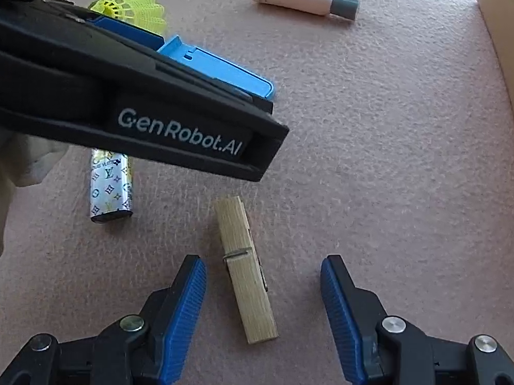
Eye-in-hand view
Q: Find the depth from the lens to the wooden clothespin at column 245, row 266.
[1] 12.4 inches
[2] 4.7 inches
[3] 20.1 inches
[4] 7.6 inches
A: [2] 4.7 inches
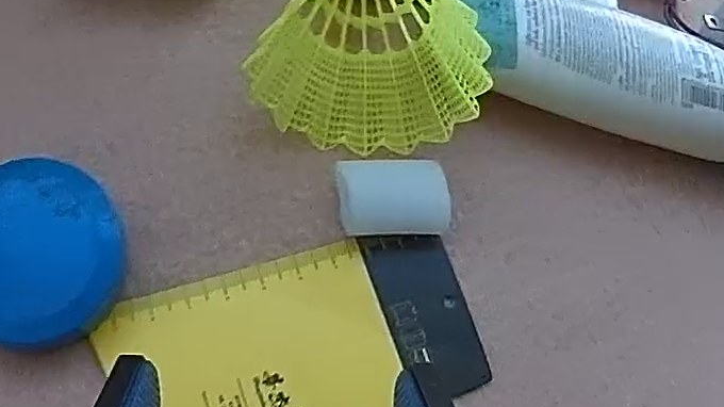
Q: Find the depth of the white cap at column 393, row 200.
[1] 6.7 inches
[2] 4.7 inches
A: [1] 6.7 inches
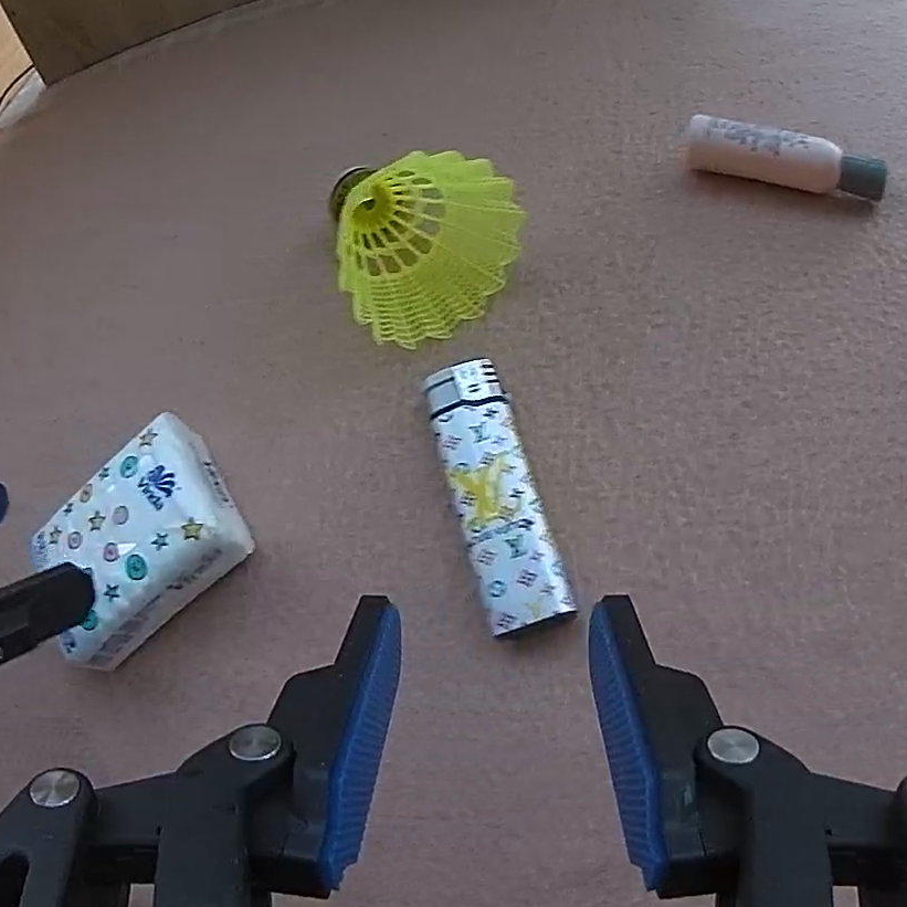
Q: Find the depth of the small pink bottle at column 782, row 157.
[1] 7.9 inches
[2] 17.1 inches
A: [1] 7.9 inches
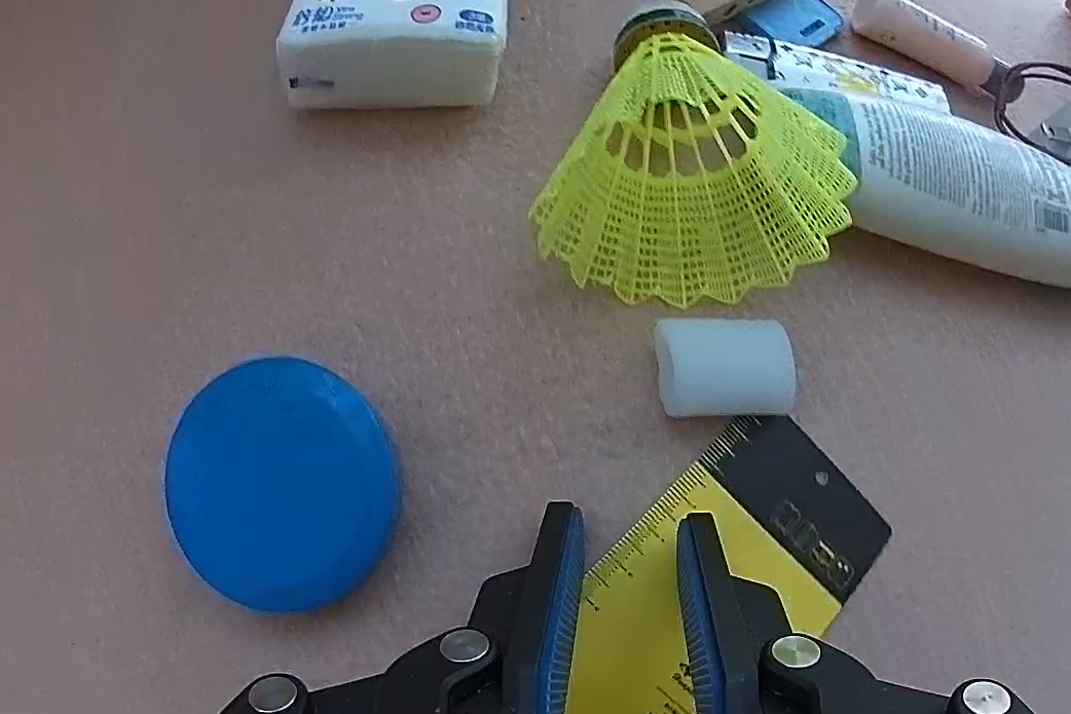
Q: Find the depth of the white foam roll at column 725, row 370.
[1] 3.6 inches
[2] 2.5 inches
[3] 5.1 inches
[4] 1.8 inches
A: [3] 5.1 inches
